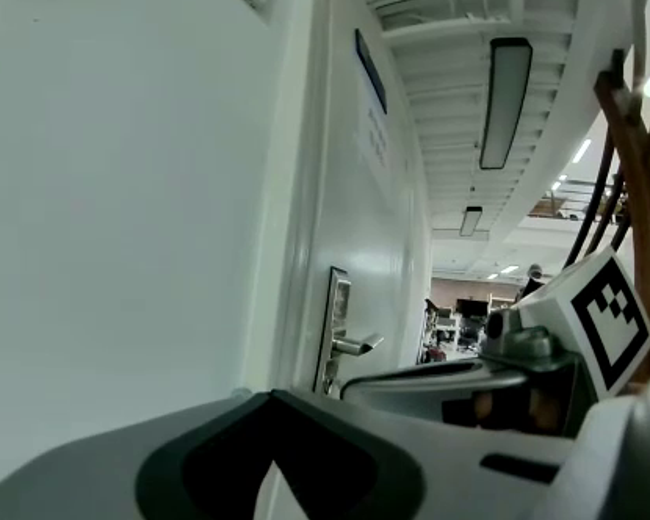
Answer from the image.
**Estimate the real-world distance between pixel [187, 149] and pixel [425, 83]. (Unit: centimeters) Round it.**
About 199cm

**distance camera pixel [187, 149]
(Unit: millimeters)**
About 158mm

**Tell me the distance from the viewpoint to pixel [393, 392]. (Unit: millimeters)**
About 127mm

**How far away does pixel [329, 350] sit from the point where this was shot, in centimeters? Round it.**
About 38cm

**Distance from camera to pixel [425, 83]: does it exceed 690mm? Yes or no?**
Yes

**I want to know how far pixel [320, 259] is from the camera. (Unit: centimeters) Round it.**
About 36cm

